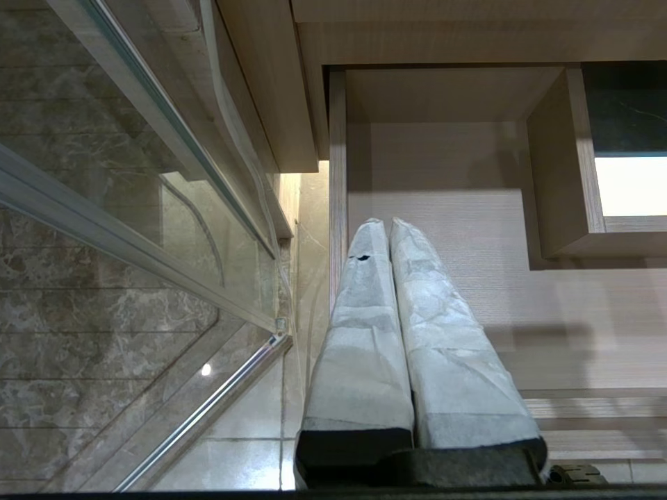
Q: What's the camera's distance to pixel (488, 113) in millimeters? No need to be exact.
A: 472 mm
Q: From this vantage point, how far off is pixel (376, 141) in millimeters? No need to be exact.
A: 490 mm
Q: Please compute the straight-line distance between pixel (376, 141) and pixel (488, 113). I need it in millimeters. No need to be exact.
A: 121 mm
